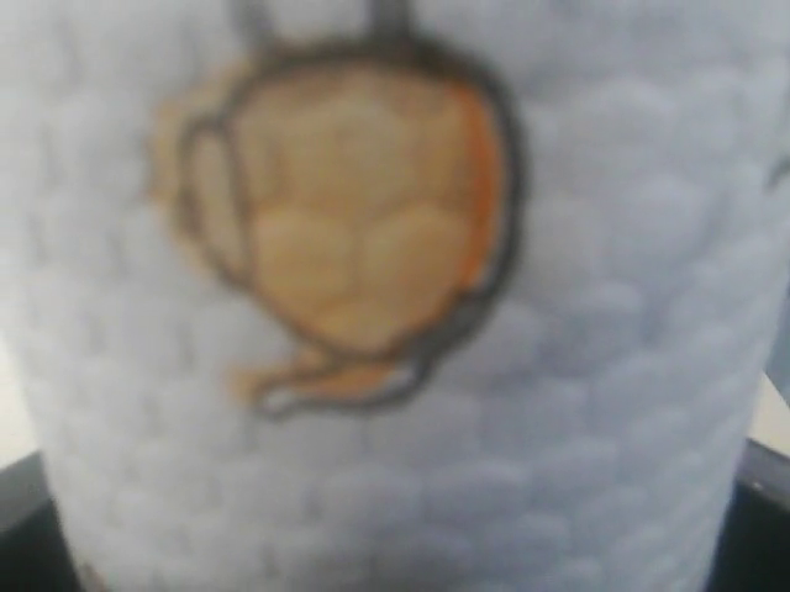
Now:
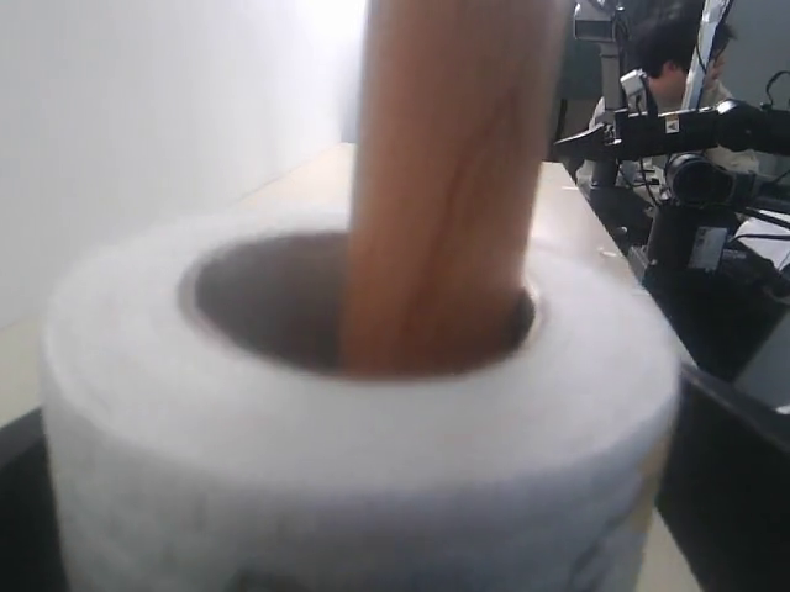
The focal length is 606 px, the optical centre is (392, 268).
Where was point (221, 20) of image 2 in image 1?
out of view
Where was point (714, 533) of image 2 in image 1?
on the gripper
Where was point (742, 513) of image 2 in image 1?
on the gripper
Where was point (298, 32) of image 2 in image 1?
out of view
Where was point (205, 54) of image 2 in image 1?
out of view
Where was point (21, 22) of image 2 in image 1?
out of view
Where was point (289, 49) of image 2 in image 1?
out of view
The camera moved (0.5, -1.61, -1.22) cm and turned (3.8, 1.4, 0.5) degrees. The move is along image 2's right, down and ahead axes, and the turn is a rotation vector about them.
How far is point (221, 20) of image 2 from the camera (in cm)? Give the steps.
Match in image 1: out of view, so can't triangulate
Estimated depth ≈ 91.7 cm
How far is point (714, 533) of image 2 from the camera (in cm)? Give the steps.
Match in image 1: it moves with the camera, so can't triangulate
Estimated depth ≈ 9.8 cm
